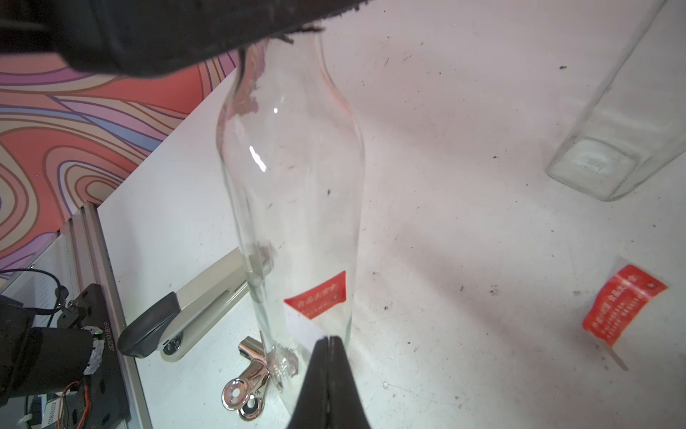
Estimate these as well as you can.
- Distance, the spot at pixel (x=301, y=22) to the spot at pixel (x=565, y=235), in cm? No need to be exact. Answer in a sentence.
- A straight line from the spot at pixel (x=301, y=22) to the spot at pixel (x=565, y=235) would be 25 centimeters long.
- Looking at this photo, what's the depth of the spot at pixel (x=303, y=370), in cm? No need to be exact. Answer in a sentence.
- The depth of the spot at pixel (x=303, y=370) is 20 centimeters.
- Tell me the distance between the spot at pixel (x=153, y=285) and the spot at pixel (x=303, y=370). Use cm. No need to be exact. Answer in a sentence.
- The distance from the spot at pixel (x=153, y=285) to the spot at pixel (x=303, y=370) is 26 centimeters.
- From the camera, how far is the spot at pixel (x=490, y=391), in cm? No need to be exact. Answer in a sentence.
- The spot at pixel (x=490, y=391) has a depth from the camera of 17 centimeters.
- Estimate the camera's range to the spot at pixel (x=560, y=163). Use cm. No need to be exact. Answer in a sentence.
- The camera is separated from the spot at pixel (x=560, y=163) by 22 centimeters.
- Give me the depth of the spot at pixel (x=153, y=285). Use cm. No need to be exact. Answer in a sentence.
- The distance from the camera to the spot at pixel (x=153, y=285) comes out to 33 centimeters.
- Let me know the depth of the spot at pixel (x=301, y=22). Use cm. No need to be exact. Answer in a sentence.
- The range from the camera to the spot at pixel (x=301, y=22) is 7 centimeters.
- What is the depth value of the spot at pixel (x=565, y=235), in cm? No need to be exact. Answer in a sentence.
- From the look of it, the spot at pixel (x=565, y=235) is 20 centimeters from the camera.
